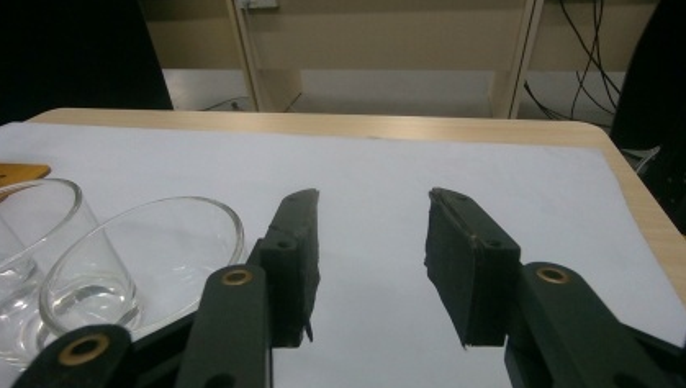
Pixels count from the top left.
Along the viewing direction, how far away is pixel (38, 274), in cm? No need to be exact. ~16 centimeters.
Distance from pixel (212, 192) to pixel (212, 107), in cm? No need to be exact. ~211 centimeters.
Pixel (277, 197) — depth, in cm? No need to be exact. ~30 centimeters.
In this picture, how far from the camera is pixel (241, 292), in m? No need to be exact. ~0.06 meters.
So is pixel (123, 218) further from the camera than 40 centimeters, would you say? No.
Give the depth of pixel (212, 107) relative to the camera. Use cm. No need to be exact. ~223 centimeters.
